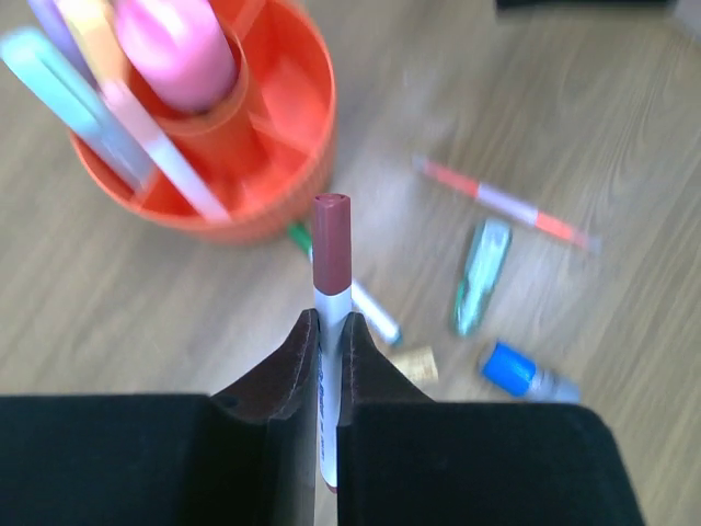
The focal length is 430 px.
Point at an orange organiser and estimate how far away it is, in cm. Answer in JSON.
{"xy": [261, 148], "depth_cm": 26.9}
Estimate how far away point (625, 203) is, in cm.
33.4
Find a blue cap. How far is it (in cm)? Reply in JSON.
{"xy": [509, 369], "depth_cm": 29.2}
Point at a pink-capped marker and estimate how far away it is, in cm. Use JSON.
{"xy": [173, 43], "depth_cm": 17.6}
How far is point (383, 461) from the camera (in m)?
0.031
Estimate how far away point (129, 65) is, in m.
0.215
